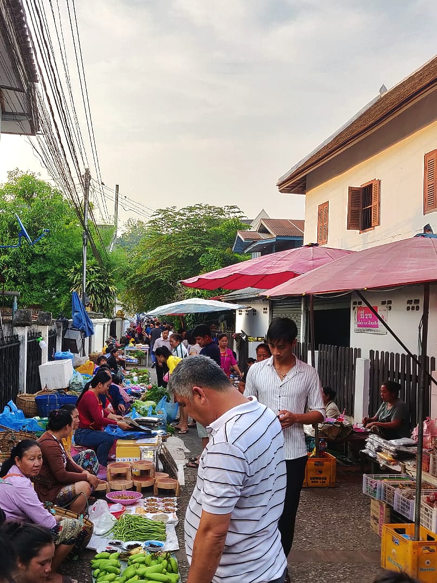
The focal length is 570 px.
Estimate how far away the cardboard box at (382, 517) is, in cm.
564.8
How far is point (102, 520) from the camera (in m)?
5.859
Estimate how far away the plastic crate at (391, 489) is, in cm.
550.4
